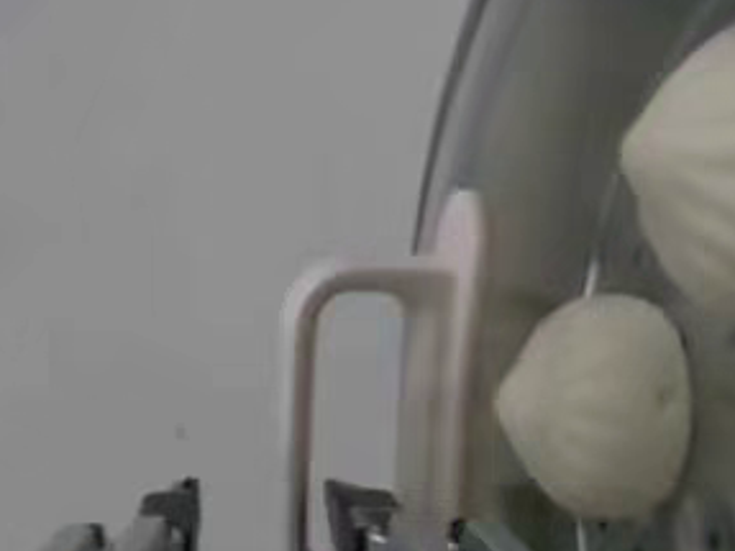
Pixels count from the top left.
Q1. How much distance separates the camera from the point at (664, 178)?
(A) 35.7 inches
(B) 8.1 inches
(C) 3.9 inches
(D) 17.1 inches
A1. B

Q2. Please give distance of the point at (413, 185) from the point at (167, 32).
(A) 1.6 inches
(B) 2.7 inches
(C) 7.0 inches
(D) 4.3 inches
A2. C

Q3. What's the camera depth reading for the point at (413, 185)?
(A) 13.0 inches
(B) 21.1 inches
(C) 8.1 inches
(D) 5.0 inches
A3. B

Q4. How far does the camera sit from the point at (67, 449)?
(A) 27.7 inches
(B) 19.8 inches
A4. B

